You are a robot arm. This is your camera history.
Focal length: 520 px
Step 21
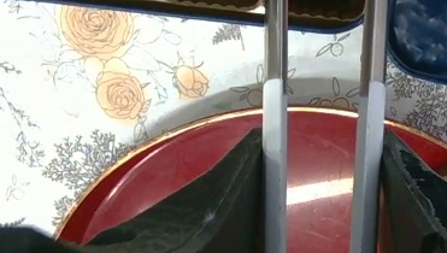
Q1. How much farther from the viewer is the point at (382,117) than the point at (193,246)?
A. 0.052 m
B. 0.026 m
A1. A. 0.052 m

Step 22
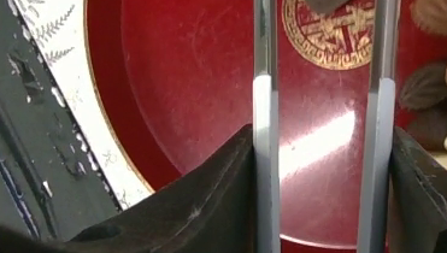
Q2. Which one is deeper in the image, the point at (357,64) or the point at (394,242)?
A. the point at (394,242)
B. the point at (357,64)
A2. B. the point at (357,64)

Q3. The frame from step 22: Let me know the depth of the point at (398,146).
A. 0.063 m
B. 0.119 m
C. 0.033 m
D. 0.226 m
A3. B. 0.119 m

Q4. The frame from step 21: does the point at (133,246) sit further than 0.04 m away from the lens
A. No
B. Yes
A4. B. Yes

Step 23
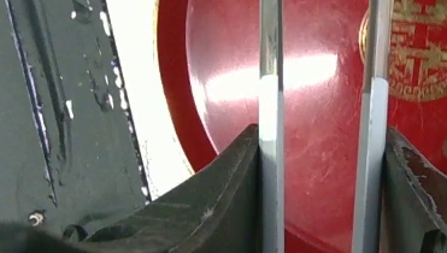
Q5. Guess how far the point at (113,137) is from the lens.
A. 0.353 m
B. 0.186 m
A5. A. 0.353 m

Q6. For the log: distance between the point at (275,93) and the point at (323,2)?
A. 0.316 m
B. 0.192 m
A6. B. 0.192 m

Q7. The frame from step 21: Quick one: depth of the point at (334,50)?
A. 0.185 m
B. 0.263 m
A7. B. 0.263 m

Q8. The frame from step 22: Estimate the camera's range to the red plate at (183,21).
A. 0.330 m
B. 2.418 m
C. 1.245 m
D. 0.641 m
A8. A. 0.330 m

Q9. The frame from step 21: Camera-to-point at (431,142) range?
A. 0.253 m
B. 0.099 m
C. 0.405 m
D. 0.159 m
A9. A. 0.253 m

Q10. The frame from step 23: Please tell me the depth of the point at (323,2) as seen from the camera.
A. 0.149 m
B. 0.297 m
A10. B. 0.297 m

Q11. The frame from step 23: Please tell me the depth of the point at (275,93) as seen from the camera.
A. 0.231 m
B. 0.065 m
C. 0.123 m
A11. C. 0.123 m

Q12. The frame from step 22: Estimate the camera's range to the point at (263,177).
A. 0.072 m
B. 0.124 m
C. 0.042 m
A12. B. 0.124 m

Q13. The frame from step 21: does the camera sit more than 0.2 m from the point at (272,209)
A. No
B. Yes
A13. A. No

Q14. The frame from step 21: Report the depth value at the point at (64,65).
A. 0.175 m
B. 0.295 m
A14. B. 0.295 m

